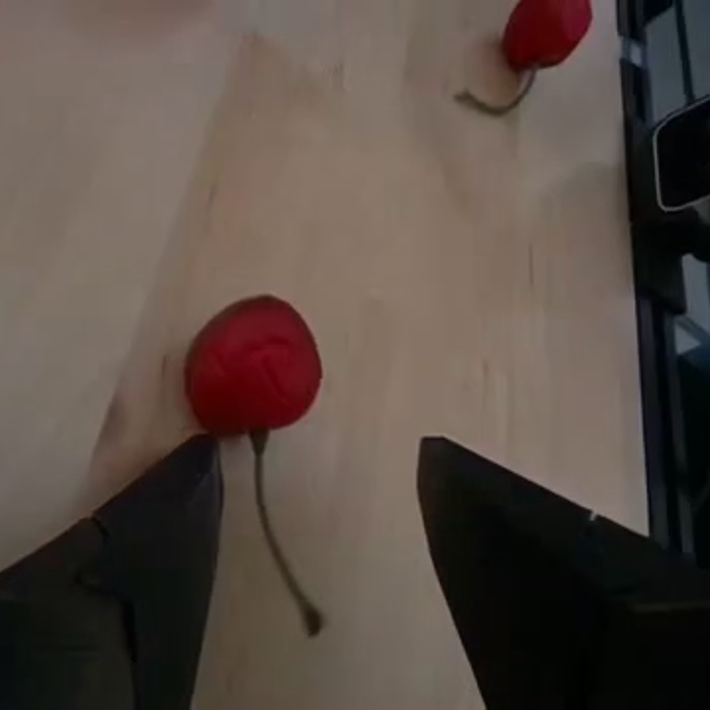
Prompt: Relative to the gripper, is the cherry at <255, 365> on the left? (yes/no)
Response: yes

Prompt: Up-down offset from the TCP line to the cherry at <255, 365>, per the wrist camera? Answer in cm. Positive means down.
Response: -1.8

